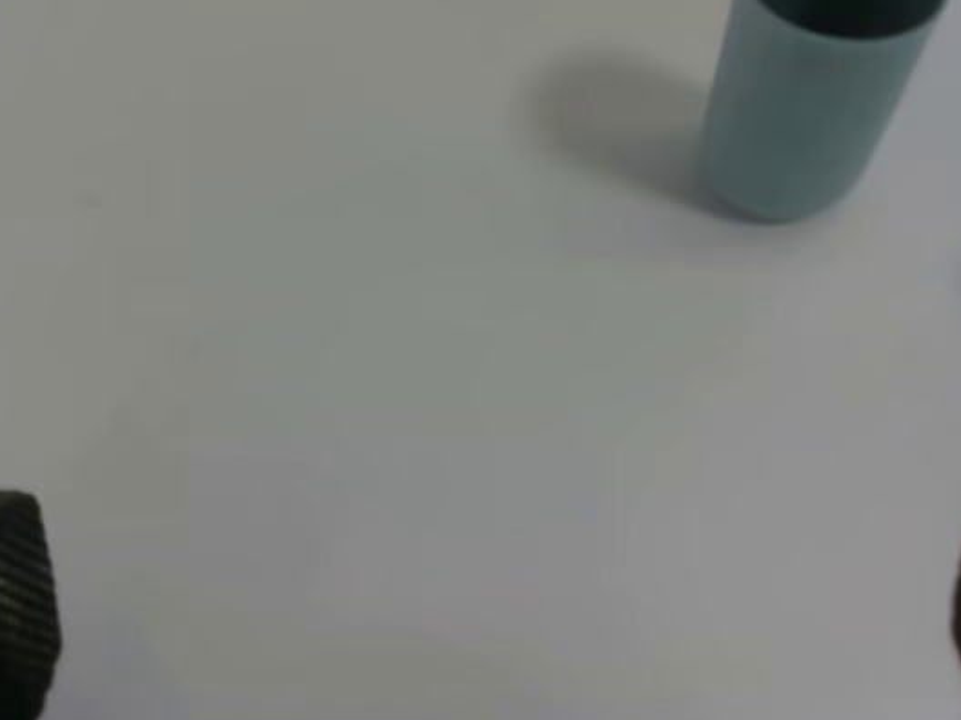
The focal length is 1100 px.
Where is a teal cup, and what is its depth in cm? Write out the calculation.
Position in the image: (814, 60)
Opposite edges: (726, 26), (896, 106)
Size in pixels = √((896 − 726)² + (106 − 26)²) = 188 px
True size ≈ 6.7 cm
Distance = focal length × true size ÷ size in pixels = 1100 × 6.7 ÷ 188 = 39.2 cm
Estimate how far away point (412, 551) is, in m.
0.365
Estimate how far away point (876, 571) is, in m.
0.357
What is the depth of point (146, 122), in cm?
49.2
